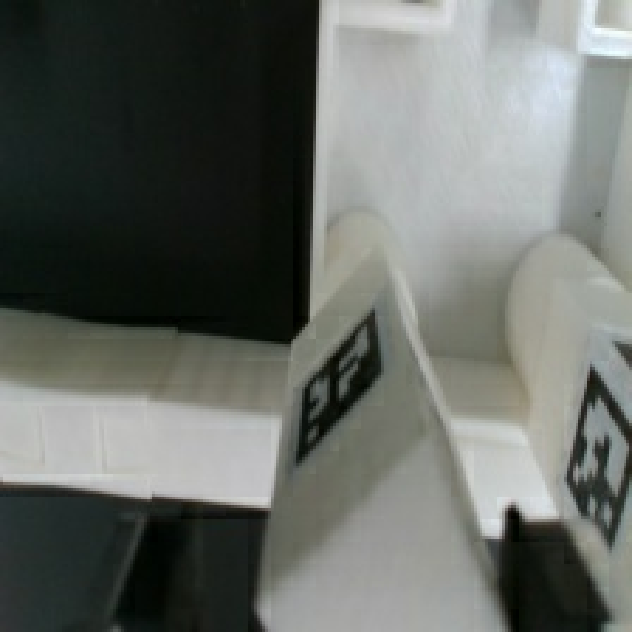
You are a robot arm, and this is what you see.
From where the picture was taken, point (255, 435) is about 0.142 m away.
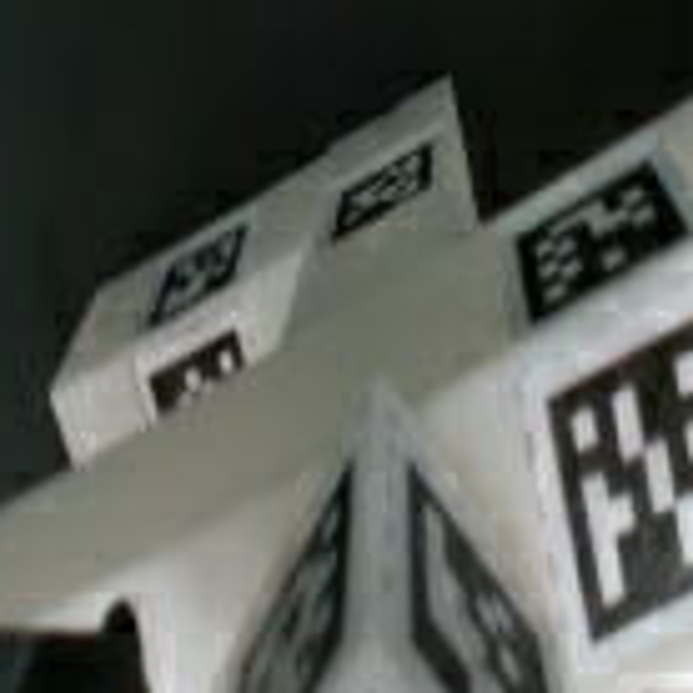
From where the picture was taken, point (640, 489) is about 0.090 m away.
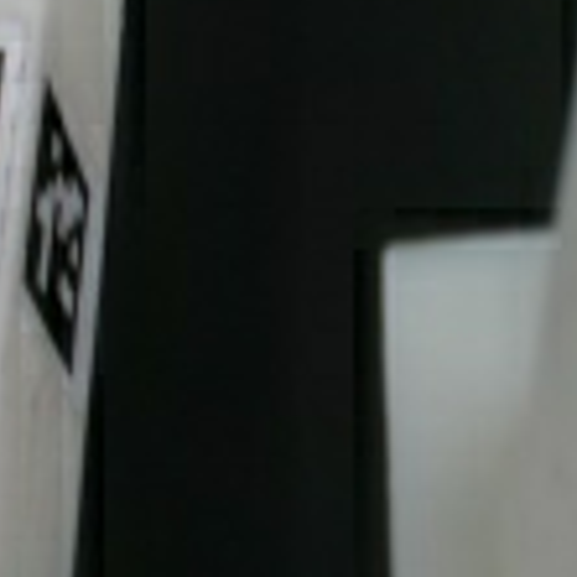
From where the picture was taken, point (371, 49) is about 0.153 m away.
